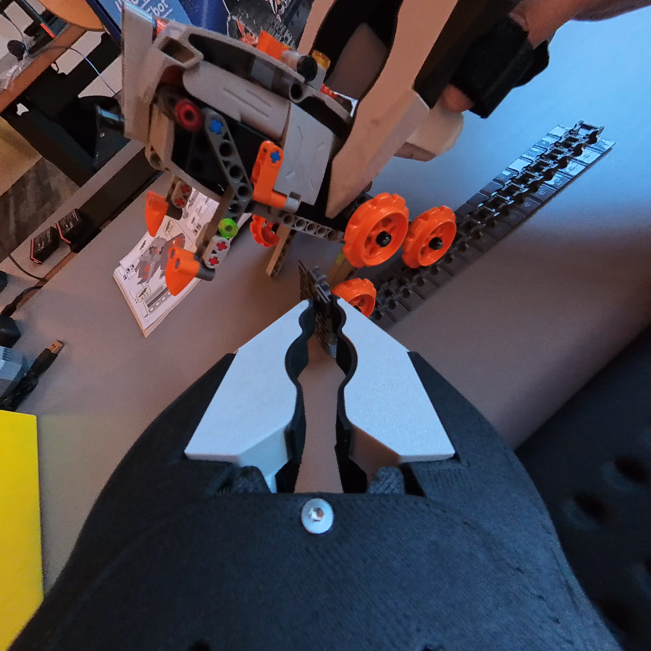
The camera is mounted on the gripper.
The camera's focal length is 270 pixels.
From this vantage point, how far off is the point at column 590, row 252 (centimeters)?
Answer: 16.0
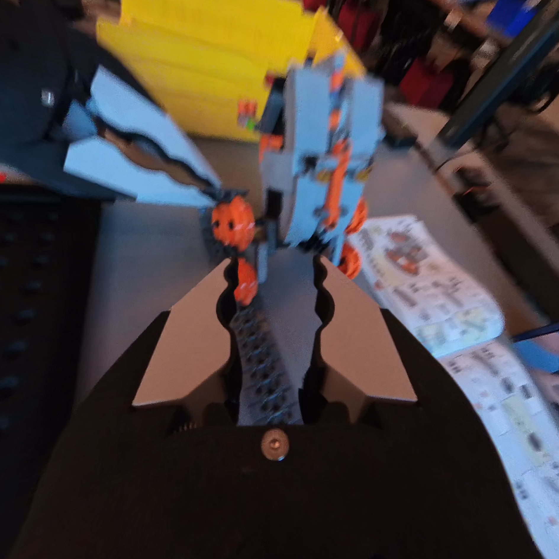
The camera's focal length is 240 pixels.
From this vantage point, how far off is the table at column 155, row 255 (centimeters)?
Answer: 22.6
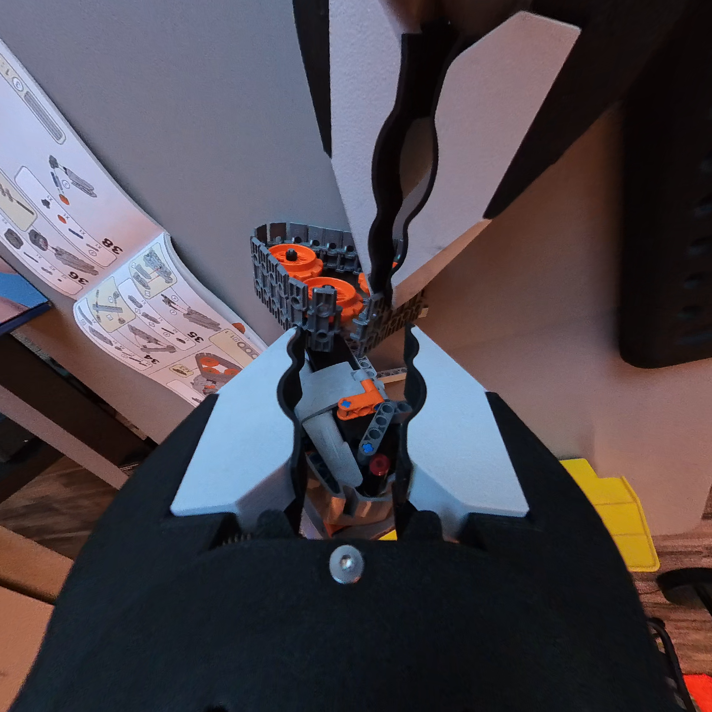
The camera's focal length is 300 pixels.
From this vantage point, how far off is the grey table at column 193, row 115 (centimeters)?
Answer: 17.3
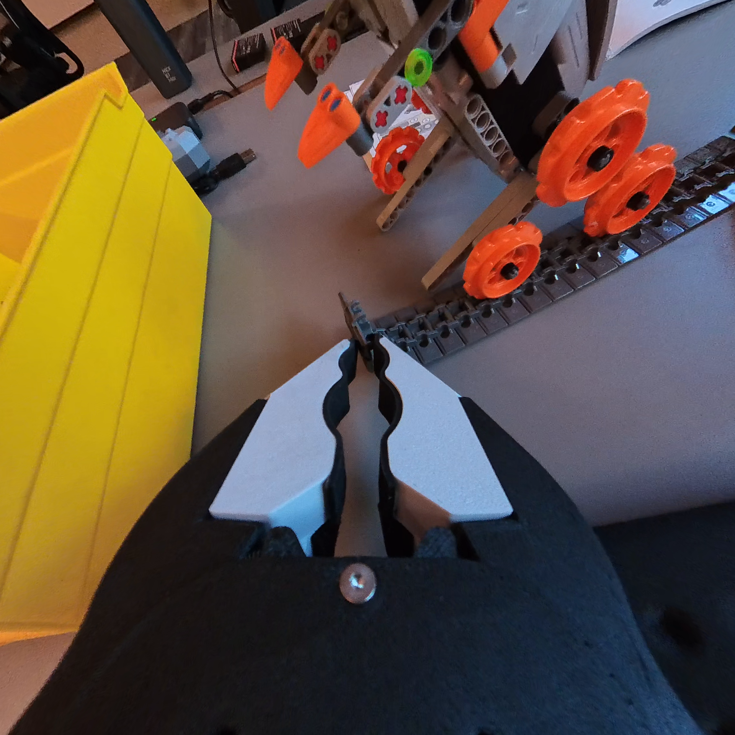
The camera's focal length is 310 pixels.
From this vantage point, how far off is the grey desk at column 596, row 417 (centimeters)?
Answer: 13.4
